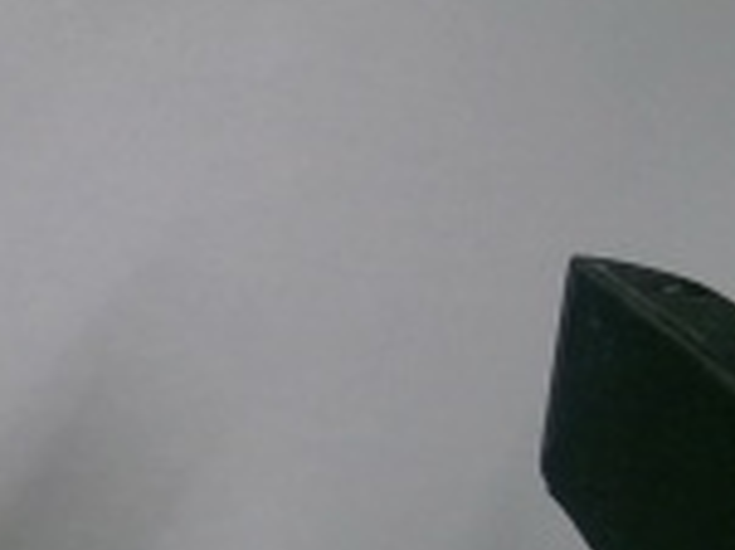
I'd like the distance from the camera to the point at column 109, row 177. I'd say 17.7 cm.
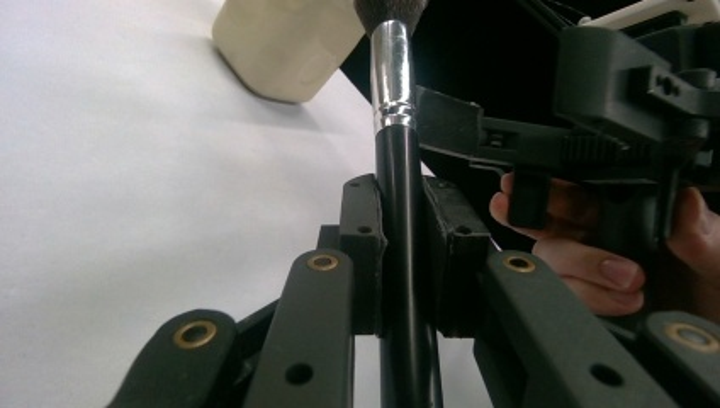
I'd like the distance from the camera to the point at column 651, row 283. I'd say 17.2 cm.
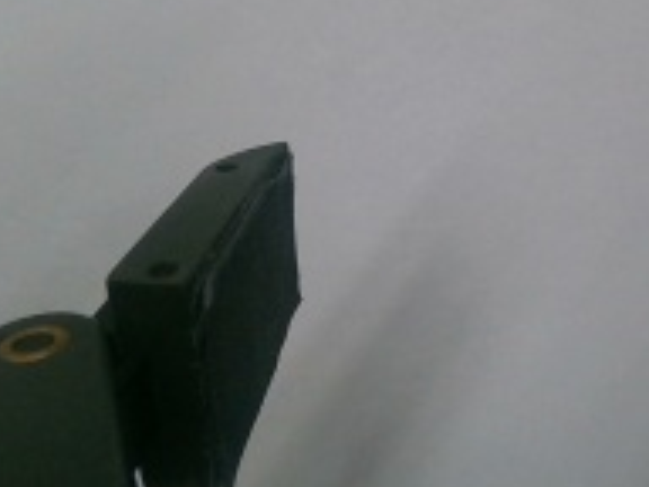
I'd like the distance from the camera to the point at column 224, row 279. I'd say 8.2 cm.
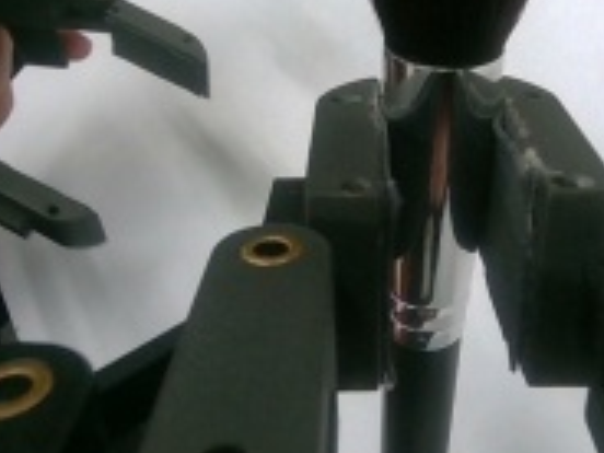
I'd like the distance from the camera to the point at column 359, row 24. I'd say 30.4 cm.
